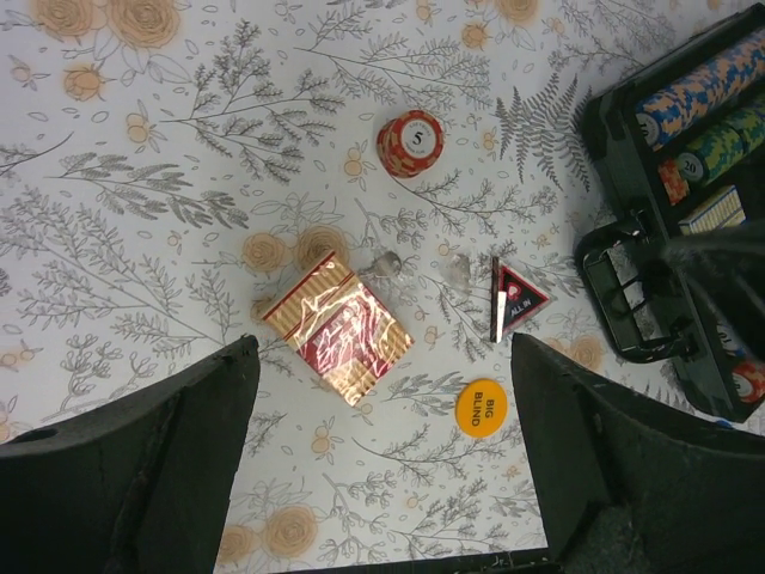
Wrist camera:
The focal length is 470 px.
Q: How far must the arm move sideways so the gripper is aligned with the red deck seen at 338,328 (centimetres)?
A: 3.2 left
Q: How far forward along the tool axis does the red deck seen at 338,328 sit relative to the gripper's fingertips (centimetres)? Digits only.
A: 10.4
